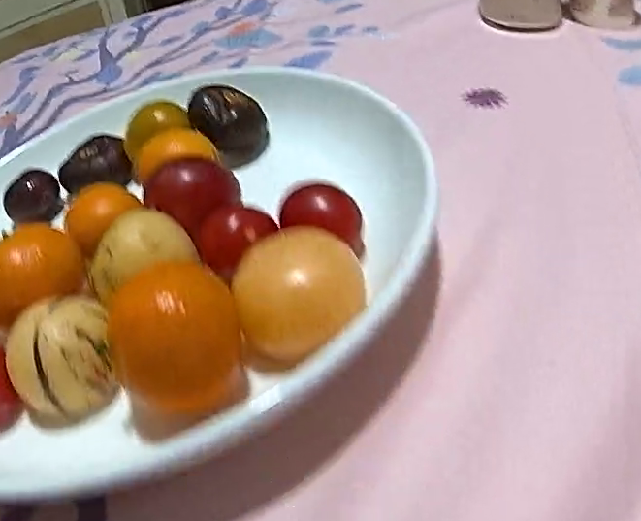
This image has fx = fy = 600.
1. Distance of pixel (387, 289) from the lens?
16.5 centimetres.
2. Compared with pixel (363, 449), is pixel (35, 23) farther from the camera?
Yes.
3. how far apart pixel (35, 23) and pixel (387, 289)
147.0 centimetres.
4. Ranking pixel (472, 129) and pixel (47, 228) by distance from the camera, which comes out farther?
Pixel (472, 129).
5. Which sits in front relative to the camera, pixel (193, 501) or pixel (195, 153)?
Pixel (193, 501).
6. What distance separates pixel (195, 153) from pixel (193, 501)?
15.0 centimetres.
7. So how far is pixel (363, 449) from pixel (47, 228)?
14.2 centimetres.
